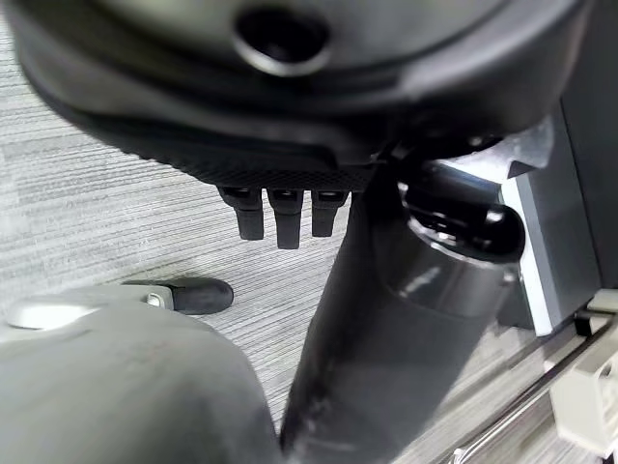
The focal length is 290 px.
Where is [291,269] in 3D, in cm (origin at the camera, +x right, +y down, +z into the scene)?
(-7.3, 5.8, 66.1)

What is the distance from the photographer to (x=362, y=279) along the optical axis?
0.076 metres

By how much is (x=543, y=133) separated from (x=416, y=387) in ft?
0.225

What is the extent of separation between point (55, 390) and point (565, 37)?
0.226 meters

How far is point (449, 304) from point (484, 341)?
37.49 inches

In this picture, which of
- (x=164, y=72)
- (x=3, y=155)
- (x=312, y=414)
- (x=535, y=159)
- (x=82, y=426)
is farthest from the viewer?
(x=3, y=155)

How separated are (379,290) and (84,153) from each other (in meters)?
0.651

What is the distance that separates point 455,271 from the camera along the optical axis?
6.2cm

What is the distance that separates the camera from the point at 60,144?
51.0cm

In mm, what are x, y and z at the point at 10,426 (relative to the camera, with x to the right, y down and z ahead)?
(-139, 81, 126)

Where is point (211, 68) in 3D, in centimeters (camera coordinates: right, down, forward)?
(-1.7, -2.7, 4.5)

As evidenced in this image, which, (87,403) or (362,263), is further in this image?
(87,403)

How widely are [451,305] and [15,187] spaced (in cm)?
69.6

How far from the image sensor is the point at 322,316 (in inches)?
3.83

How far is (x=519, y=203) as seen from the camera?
71.0 cm

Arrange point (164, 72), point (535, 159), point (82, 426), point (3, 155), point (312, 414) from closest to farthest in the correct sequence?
point (164, 72) < point (535, 159) < point (312, 414) < point (82, 426) < point (3, 155)

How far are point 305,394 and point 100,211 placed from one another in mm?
591

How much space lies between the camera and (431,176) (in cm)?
6.6

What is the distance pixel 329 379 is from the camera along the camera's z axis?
0.300ft

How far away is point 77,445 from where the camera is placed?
0.122 metres

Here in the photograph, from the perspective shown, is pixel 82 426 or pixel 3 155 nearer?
pixel 82 426

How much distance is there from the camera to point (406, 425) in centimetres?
8.8

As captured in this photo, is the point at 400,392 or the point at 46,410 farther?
the point at 46,410
